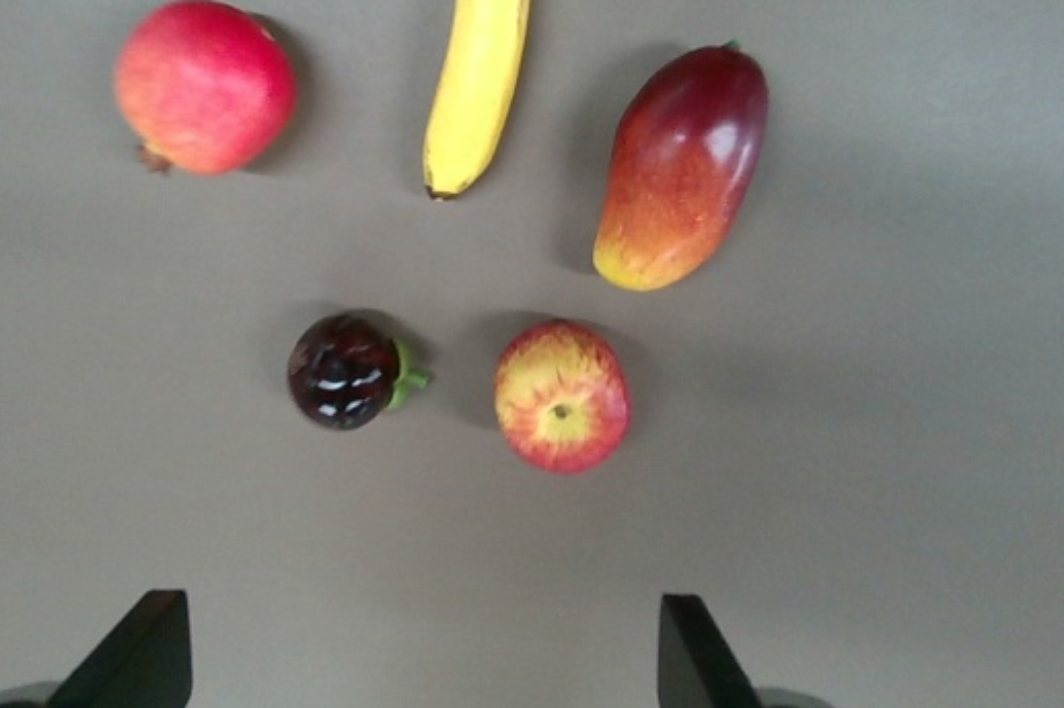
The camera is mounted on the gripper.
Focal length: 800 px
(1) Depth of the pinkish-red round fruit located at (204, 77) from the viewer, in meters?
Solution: Approximately 0.350 m.
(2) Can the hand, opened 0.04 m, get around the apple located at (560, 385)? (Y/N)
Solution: N
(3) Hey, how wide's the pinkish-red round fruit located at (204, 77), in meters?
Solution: About 0.077 m, judging by the image.
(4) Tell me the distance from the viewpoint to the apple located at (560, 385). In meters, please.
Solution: The depth is 0.393 m.
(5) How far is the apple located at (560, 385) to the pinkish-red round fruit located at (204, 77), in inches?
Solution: The distance is about 8.6 in.
